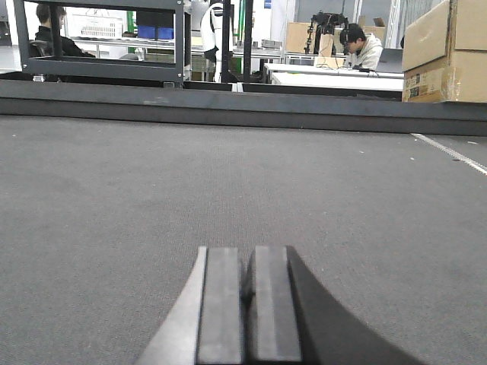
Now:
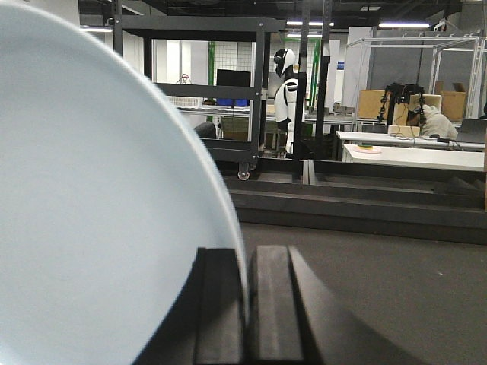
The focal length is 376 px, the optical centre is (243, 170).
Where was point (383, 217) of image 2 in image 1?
[310, 111]
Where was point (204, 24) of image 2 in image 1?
out of view
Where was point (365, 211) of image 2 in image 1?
[292, 106]
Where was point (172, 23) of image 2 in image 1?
out of view
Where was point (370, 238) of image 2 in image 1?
[297, 131]
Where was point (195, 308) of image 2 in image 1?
on the gripper
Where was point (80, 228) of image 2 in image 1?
out of view
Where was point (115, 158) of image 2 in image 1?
out of view
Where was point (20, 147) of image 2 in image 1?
out of view
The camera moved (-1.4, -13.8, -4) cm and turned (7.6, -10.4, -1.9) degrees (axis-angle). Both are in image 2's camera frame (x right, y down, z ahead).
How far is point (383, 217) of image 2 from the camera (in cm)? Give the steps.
Same point in image 1: (310, 111)
Lens distortion: small
Without the rotation = (310, 111) rotated by (-7.6, 10.4, 1.9) degrees = (384, 163)
Parallax in y = 163 - 217 = -54 px
Pixels from centre = 163 - 170 = -7 px
Depth = (focal length * move down - pixels from centre * move ahead) / parallax = (376 * (-13.8) - (-7) * (-4)) / (-54) = (-5188.8 - 28) / (-54) = -5216.8 / (-54) = 96.6 cm
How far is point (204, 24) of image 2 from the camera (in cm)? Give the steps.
Same point in image 1: out of view, so can't triangulate
Depth by eye: about 137.4 cm
